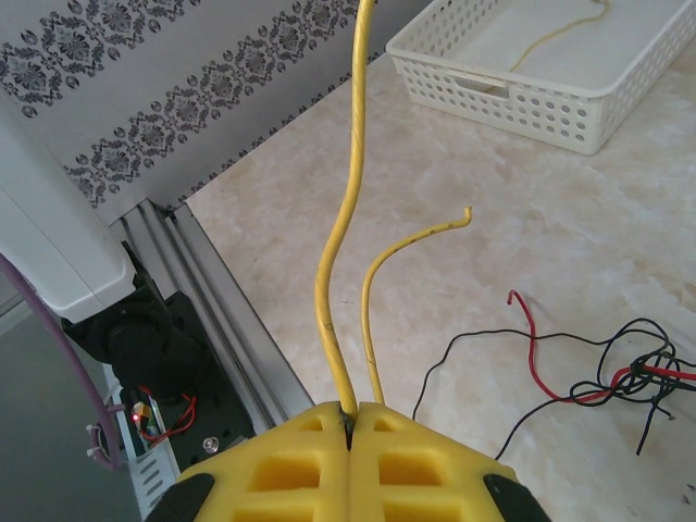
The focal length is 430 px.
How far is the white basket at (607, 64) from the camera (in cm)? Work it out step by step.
Physical size ≈ 25.5 cm
Opposite edges: (404, 77), (658, 77)
Size in the image = 658 − 404 = 254 px
Distance = focal length × physical size / size in the image = 430 × 25.5 / 254 = 43.2 cm
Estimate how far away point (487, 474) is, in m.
0.06
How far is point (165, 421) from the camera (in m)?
0.40
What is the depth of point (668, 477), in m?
0.26
